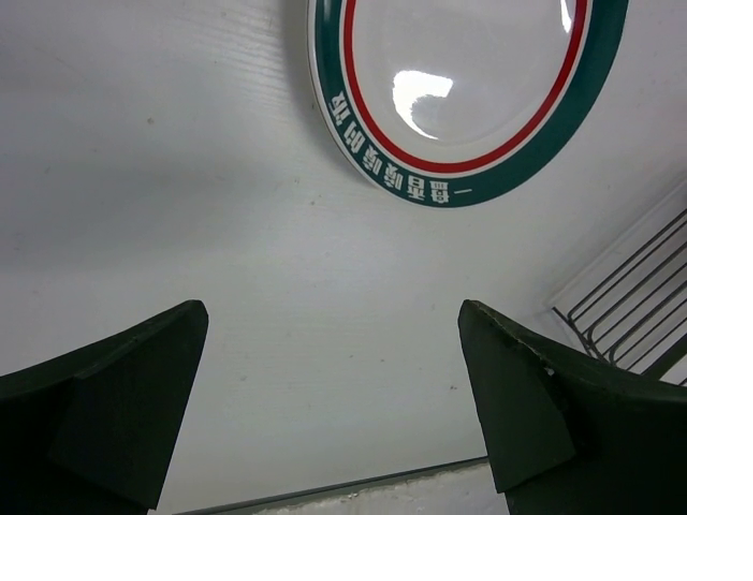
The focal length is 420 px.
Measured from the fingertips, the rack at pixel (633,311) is 44.3 cm away.
